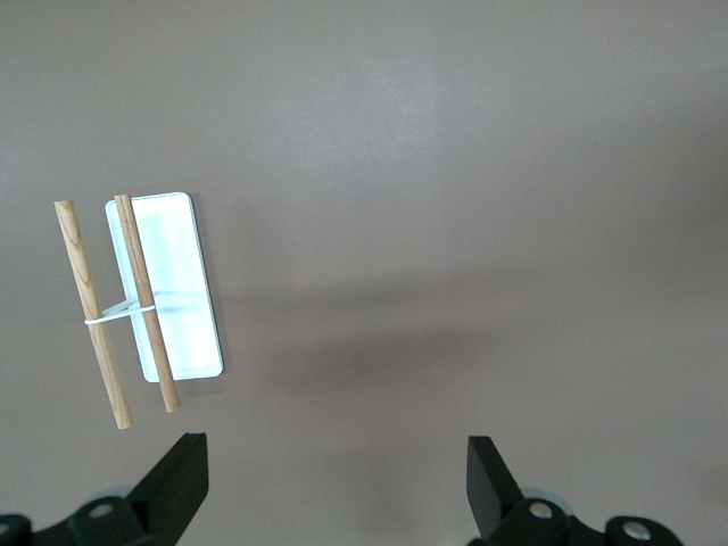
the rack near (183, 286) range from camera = 22.1 inches
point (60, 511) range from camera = 25.0 inches
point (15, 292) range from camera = 22.5 inches
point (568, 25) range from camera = 19.4 inches
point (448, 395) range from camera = 22.9 inches
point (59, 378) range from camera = 23.4 inches
